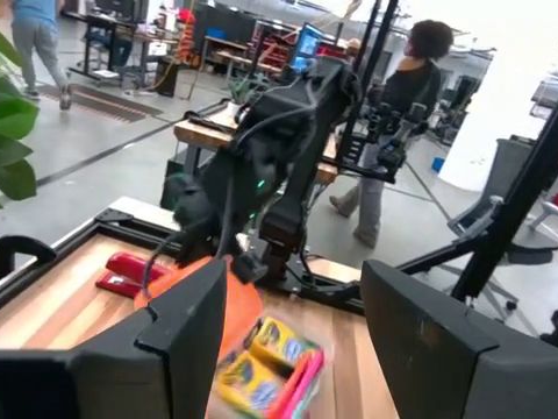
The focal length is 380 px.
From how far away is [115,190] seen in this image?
2.866 m

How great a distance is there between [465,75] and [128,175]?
435.4 cm

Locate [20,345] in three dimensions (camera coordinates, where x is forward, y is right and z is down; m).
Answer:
(0.481, -0.344, 0.180)

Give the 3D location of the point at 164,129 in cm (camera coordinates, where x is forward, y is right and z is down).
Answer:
(458.9, -141.4, -97.9)

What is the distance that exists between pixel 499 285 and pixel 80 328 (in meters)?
3.292

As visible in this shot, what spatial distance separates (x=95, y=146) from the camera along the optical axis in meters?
3.555

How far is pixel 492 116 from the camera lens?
4.767 meters

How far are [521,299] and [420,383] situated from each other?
3.459 meters

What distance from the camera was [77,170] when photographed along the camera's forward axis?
9.836ft

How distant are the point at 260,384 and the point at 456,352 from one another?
0.510 meters

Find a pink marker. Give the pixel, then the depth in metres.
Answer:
(306, 380), 0.536 metres

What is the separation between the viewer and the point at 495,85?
15.285 feet

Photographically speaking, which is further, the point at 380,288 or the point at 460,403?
the point at 380,288

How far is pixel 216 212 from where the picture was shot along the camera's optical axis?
1.470 feet

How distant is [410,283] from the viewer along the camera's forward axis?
3.46 inches

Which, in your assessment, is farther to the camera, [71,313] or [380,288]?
[71,313]

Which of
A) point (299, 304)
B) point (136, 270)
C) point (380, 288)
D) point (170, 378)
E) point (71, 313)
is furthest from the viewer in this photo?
point (299, 304)

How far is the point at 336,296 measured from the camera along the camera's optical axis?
0.751m
